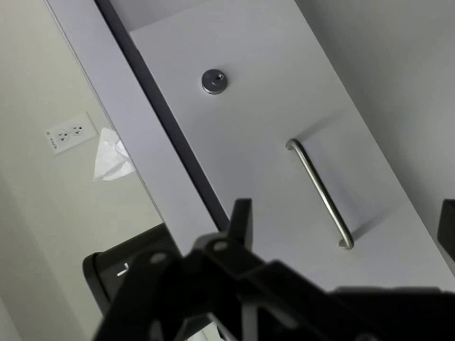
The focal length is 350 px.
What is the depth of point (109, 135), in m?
0.600
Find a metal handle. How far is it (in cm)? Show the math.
Pixel: (347, 243)
Endpoints: (290, 139), (350, 249)
Size in the image = √((350 − 290)² + (249 − 139)²) = 125 px
True size ≈ 11.3 cm
Depth = focal length × true size ÷ size in the image = 350 × 11.3 ÷ 125 = 31.6 cm
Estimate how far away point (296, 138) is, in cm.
33.1
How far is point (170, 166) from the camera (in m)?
0.325
